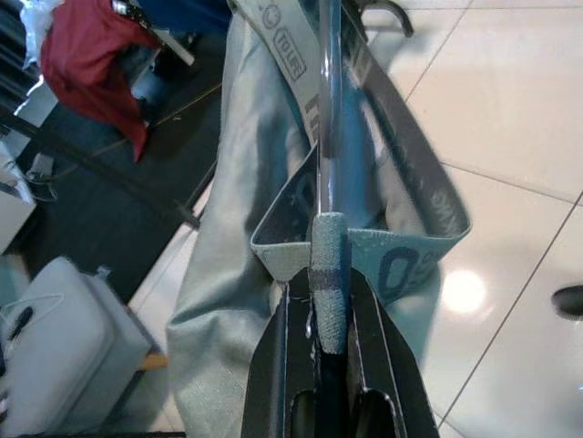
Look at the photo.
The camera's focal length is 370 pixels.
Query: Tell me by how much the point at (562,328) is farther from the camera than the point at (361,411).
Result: roughly 23.1 in
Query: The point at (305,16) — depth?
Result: roughly 6.7 in
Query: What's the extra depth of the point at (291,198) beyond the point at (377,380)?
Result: roughly 3.0 in
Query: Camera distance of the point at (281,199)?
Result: roughly 5.5 in
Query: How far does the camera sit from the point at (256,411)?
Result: roughly 2.5 in
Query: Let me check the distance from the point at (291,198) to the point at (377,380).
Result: roughly 3.4 in
